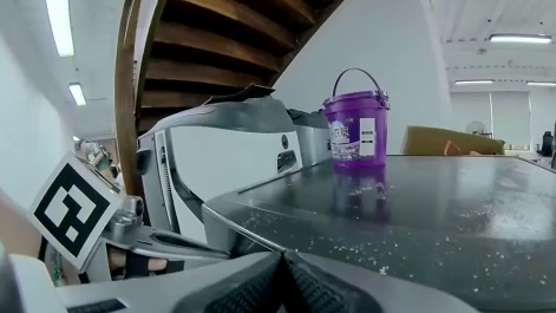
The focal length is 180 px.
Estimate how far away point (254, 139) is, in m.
0.513
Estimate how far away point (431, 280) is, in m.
0.089
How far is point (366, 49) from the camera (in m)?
1.208
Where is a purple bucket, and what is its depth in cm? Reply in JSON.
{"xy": [355, 116], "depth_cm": 37.1}
